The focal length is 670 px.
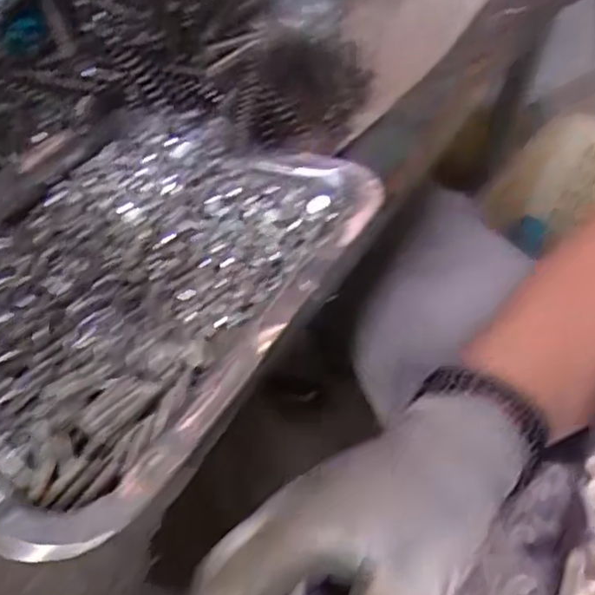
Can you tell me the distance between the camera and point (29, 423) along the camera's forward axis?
26.0 centimetres

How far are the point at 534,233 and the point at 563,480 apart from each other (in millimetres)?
900

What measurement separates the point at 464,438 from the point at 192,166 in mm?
209

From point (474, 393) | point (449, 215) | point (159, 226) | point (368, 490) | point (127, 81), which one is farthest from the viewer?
point (449, 215)

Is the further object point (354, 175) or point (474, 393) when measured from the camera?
point (354, 175)

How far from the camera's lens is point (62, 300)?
28.3 cm

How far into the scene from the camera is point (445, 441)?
28.4 centimetres

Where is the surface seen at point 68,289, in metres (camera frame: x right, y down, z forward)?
(-0.101, -0.004, 0.289)

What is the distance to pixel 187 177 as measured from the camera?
372 mm

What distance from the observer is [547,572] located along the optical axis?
1.014 ft

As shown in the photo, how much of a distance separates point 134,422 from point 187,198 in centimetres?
14.0

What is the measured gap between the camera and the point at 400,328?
0.53 metres

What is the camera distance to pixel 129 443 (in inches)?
10.38

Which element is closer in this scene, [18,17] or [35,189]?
[35,189]

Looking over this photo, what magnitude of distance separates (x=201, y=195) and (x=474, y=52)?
298 millimetres

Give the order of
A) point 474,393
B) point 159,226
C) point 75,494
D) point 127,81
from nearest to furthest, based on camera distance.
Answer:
point 75,494 → point 474,393 → point 159,226 → point 127,81

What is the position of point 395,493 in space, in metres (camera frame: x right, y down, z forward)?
(0.039, 0.078, 0.268)

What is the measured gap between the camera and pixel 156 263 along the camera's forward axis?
0.34 meters

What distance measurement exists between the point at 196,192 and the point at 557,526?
25.1 centimetres

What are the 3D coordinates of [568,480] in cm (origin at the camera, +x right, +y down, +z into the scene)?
(13.2, 9.0, 33.7)

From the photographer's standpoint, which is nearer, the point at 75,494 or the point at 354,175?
the point at 75,494

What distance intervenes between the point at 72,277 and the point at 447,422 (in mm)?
177

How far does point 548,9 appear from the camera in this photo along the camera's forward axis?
702 mm
